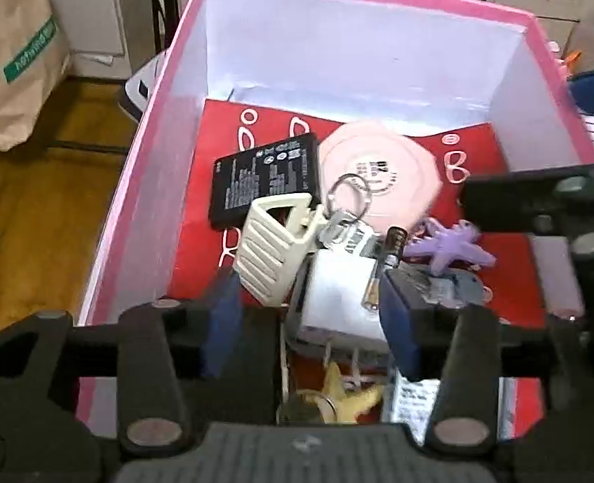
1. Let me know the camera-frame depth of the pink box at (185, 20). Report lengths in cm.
23.9 cm
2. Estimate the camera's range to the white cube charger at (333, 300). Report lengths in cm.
24.1 cm
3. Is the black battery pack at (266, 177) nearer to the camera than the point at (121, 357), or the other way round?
the point at (121, 357)
